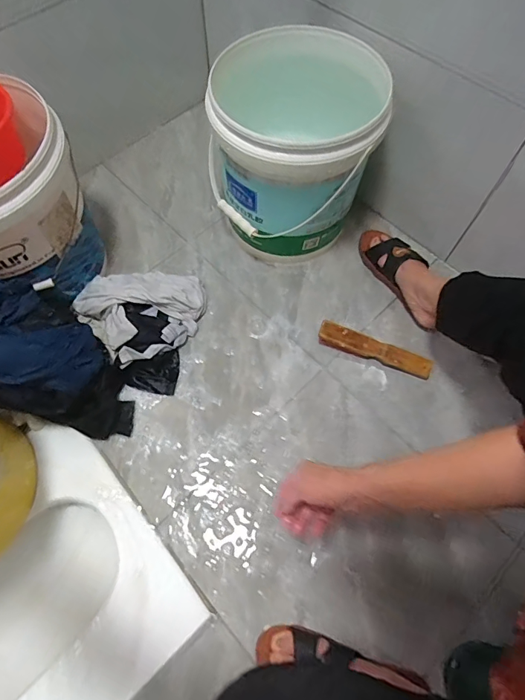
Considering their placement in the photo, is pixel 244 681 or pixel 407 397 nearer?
pixel 244 681

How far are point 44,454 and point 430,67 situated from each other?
0.882 metres

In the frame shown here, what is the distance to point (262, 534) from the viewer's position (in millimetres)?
714

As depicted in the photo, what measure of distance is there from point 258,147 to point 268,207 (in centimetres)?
15.6

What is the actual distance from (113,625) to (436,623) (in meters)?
0.479

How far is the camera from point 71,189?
660mm

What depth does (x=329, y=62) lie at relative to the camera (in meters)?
0.706

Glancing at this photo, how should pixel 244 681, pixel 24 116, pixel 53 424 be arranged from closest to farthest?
pixel 244 681
pixel 24 116
pixel 53 424

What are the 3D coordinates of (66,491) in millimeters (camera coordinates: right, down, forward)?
(-326, 232, 727)

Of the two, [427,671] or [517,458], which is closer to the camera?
[517,458]

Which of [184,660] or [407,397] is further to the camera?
[407,397]

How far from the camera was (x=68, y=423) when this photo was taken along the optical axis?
75.8 cm

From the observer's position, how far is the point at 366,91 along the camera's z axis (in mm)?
723

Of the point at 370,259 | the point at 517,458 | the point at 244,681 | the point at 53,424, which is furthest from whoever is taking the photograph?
the point at 370,259

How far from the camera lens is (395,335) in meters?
0.855

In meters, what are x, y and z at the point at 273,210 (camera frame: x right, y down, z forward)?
(0.019, -0.255, 0.775)

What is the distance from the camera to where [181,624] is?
0.676 meters

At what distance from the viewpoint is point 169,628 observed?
0.676 meters

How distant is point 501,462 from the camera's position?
0.432 meters

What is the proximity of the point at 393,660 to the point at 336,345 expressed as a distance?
1.564ft

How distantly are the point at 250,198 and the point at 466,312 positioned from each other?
15.50 inches

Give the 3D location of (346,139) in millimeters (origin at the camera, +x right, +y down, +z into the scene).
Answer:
(122, -307, 615)

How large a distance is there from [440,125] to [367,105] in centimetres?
13.1
